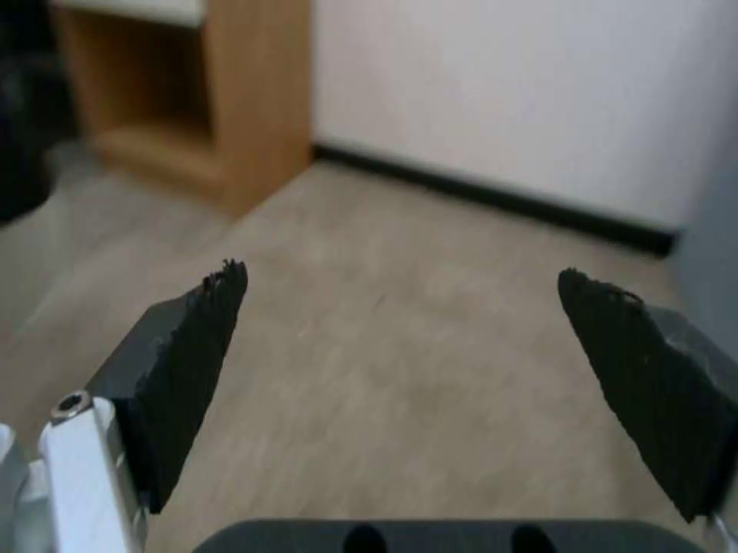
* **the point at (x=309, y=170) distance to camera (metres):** 0.905
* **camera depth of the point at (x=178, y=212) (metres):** 0.722
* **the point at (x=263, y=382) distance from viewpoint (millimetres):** 463
